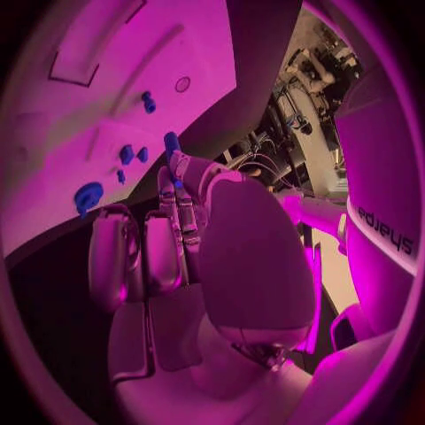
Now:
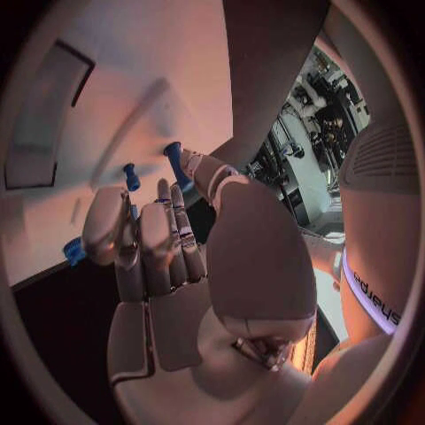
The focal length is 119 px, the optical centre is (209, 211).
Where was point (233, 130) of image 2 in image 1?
[236, 80]
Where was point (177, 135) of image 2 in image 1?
[188, 73]
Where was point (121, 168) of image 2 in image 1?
[140, 95]
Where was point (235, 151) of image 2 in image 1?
[239, 108]
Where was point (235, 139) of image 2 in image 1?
[239, 91]
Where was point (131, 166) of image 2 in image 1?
[148, 94]
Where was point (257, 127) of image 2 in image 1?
[259, 83]
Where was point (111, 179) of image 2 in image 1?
[129, 107]
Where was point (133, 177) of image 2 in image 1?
[150, 102]
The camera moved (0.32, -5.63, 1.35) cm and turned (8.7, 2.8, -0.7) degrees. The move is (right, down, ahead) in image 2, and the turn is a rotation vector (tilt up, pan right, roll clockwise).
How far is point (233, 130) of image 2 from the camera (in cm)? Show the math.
Match in image 1: (236, 80)
Lens distortion: too large to triangulate
Depth by eye ~ 19.0 cm
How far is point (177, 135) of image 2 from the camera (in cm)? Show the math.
Match in image 1: (188, 73)
Lens distortion: too large to triangulate
Depth by eye ~ 11.8 cm
